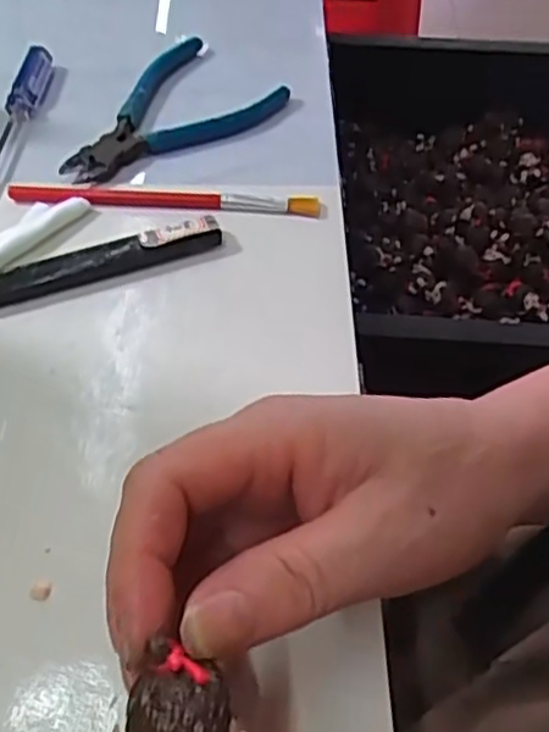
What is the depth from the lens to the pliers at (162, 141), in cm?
40.4
